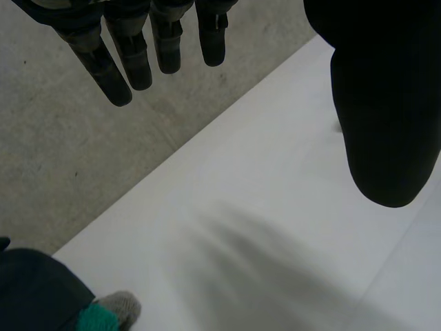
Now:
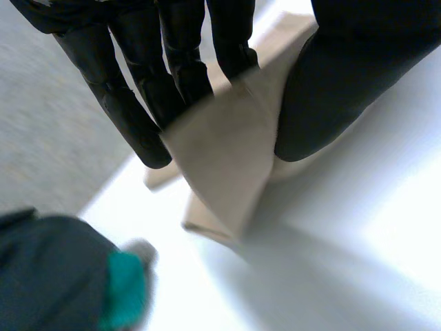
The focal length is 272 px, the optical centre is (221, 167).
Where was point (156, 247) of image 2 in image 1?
[142, 301]
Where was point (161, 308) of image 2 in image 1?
out of view
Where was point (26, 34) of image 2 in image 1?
[51, 53]
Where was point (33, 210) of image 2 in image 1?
[9, 240]
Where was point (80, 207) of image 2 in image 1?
[71, 233]
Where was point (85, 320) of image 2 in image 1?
out of view
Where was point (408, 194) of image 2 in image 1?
out of view
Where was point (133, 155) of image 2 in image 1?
hidden
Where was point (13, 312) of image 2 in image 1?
out of view
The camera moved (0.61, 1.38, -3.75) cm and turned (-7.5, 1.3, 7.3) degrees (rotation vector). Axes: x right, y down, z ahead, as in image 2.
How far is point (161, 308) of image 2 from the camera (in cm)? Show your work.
Match in image 1: out of view, so can't triangulate
Depth by eye ≈ 25.7 cm
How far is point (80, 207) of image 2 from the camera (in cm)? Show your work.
Match in image 1: (71, 233)
Lens distortion: small
Without the rotation = (71, 233) rotated by (7.5, -1.3, -7.3) degrees = (74, 215)
Disparity in y = 215 − 207 = 8 px, too small to triangulate
Depth by eye ≈ 61.8 cm
